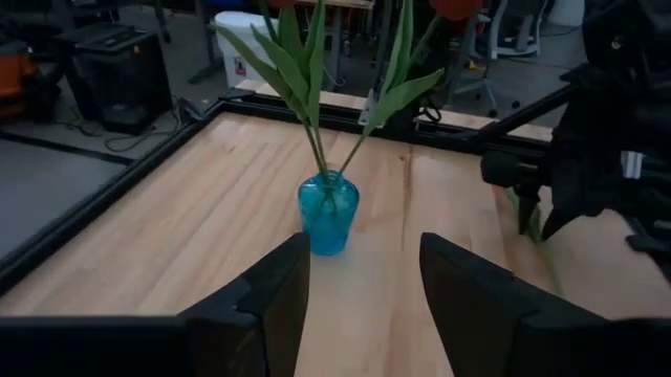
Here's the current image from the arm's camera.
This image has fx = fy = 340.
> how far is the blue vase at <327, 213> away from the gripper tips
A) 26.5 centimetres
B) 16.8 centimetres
A
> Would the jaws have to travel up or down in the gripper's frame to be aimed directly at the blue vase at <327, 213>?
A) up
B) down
B
